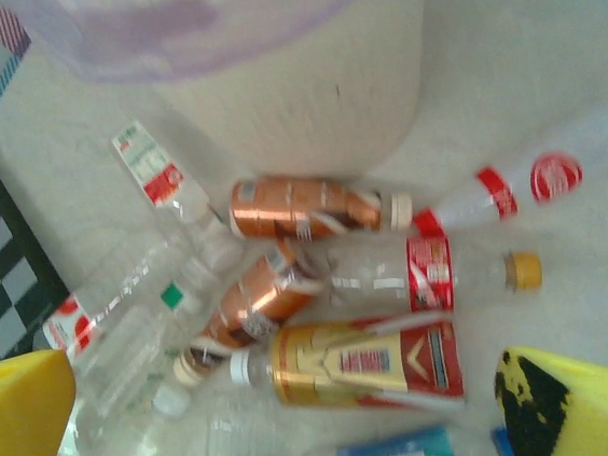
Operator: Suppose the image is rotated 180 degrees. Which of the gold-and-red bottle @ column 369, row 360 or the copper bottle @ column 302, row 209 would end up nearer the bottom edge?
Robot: The copper bottle
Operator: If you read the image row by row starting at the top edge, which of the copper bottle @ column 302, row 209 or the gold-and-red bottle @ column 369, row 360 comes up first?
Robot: The copper bottle
